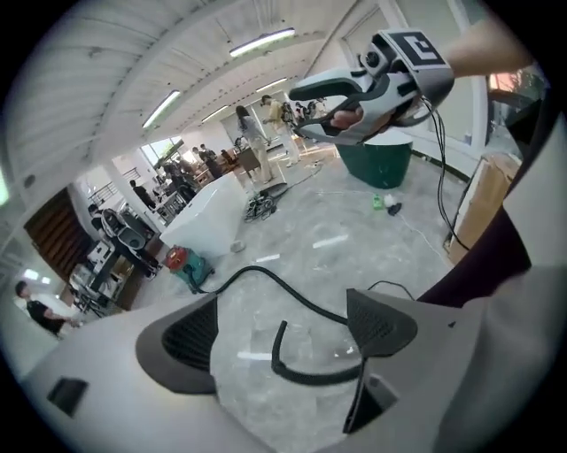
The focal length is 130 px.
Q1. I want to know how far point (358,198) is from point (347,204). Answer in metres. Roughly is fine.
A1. 0.16 m

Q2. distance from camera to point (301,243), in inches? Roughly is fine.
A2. 47 in

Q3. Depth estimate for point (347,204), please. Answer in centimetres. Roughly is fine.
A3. 132 cm

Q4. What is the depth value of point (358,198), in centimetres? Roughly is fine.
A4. 134 cm

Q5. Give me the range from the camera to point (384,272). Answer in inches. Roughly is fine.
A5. 29 in

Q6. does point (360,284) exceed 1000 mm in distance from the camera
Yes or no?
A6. no

